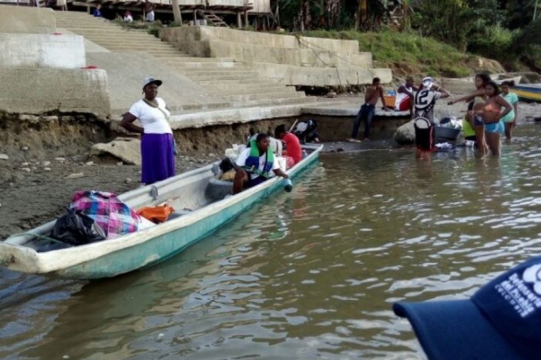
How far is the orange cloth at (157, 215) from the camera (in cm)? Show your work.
Opposite edges: (139, 215), (174, 210)
Real size ≈ 35.8 cm
Size in the image = sqrt((174 - 139)^2 + (215 - 210)^2) = 35 px
Focal length ≈ 610 px
Depth = focal length * real size / size in the image = 610 * 35.8 / 35 = 623.9 cm
